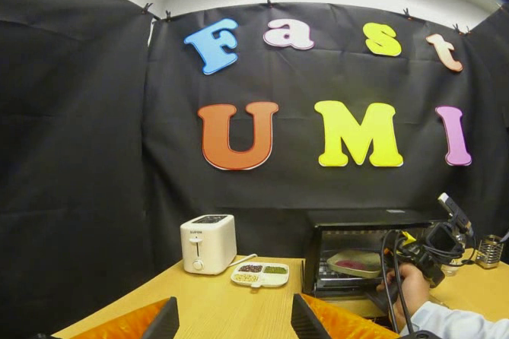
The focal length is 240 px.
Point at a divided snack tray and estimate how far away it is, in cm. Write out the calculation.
Position in the image: (260, 274)
Edges: (230, 275), (288, 275)
Span in the image = 288 - 230 = 58 px
Physical span ≈ 15.0 cm
Depth = focal length * physical span / span in the image = 240 * 15.0 / 58 = 62.1 cm
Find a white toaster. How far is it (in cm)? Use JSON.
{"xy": [208, 243], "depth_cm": 61.0}
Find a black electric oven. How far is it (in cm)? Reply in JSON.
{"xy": [362, 252], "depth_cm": 56.9}
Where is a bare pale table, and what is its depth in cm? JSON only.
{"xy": [225, 328], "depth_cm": 37.4}
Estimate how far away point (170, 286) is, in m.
0.546
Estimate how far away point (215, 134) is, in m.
0.889
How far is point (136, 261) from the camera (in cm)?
86.9
